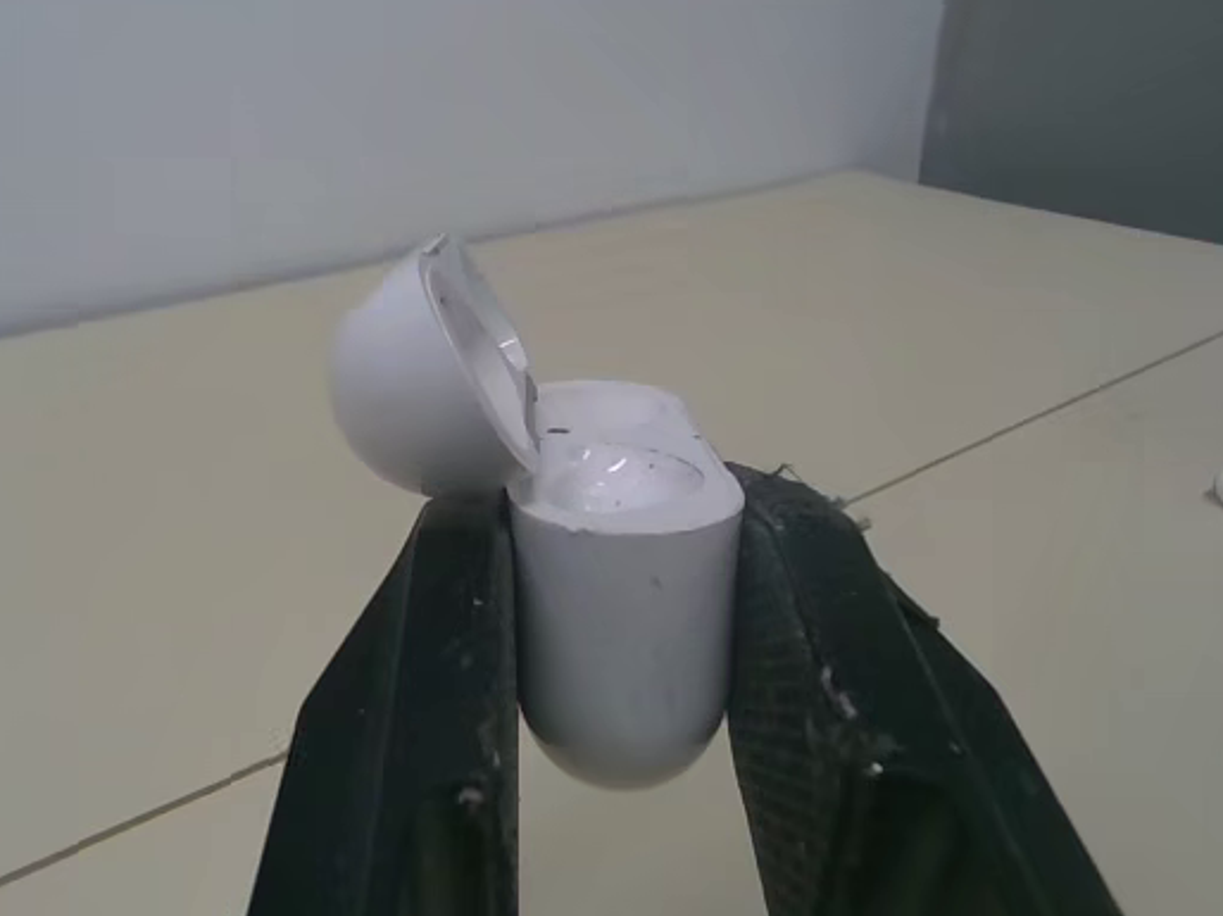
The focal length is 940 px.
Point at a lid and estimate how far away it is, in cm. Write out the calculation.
Pixel: (431, 389)
Opposite edges: (375, 291), (494, 489)
Apparent span = sqrt((494 - 375)**2 + (489 - 291)**2) = 231 px
Physical span ~ 2.0 cm
Depth = focal length * physical span / apparent span = 940 * 2.0 / 231 = 8.1 cm
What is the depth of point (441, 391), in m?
0.078
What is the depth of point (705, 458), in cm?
8.6
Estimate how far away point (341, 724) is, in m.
0.064
